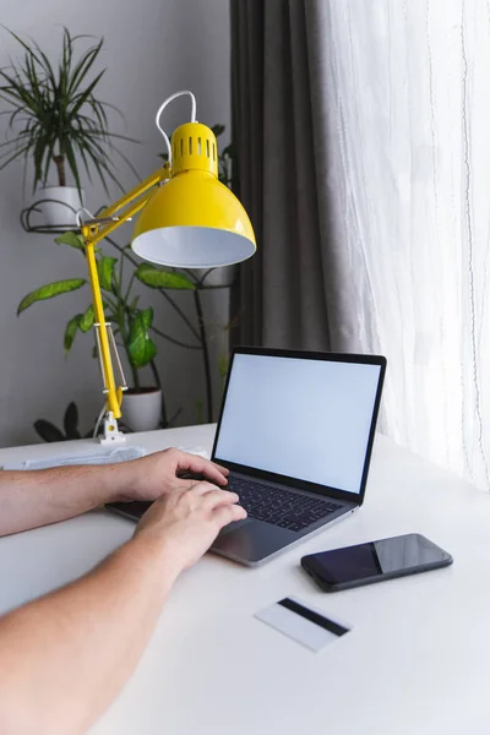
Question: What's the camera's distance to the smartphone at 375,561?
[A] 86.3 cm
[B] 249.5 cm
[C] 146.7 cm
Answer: A

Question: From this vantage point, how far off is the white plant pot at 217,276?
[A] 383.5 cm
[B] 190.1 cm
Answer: B

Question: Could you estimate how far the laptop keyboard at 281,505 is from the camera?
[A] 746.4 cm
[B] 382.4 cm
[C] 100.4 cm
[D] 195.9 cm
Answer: C

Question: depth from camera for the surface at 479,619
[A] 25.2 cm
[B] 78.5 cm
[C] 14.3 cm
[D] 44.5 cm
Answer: B

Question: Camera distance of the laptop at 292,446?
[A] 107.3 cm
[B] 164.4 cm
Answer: A

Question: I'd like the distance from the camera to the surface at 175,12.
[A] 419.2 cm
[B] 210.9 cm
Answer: B

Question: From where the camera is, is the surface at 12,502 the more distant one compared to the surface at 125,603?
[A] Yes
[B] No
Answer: A

